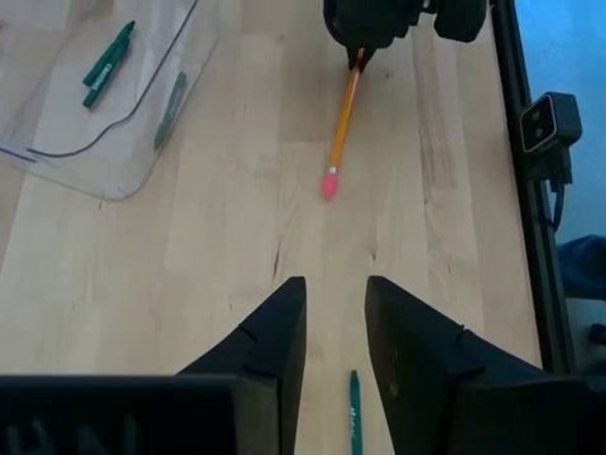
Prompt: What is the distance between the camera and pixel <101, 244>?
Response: approximately 36.2cm

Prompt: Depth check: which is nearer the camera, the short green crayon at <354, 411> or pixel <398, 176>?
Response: the short green crayon at <354, 411>

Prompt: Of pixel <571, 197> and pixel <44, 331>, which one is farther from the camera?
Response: pixel <571, 197>

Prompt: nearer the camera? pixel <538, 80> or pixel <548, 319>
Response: pixel <548, 319>

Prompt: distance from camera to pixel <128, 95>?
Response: approximately 41.2cm

